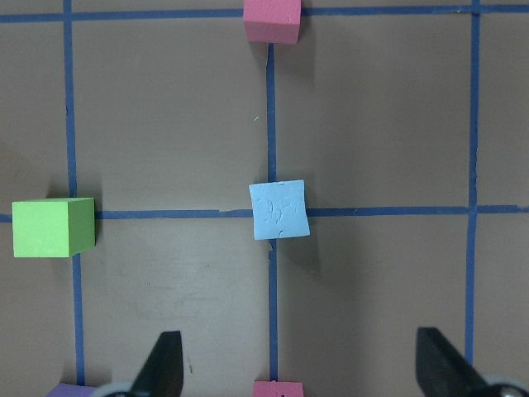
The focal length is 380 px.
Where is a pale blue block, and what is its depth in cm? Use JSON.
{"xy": [278, 202], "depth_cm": 40.4}
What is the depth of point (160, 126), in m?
0.461
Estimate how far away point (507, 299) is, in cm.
46.6
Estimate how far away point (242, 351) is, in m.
0.474
